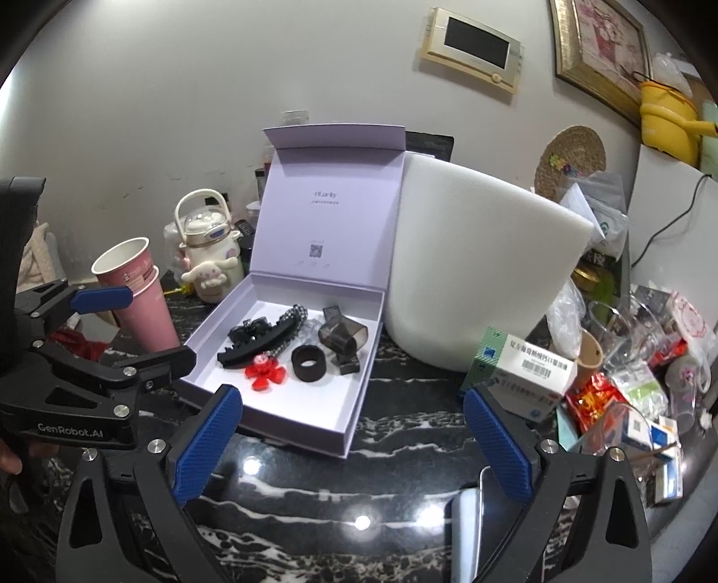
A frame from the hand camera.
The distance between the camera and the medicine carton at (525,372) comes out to 24.7 centimeters.
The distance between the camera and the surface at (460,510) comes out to 18.3 centimeters.
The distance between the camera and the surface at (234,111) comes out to 46.6 centimeters.
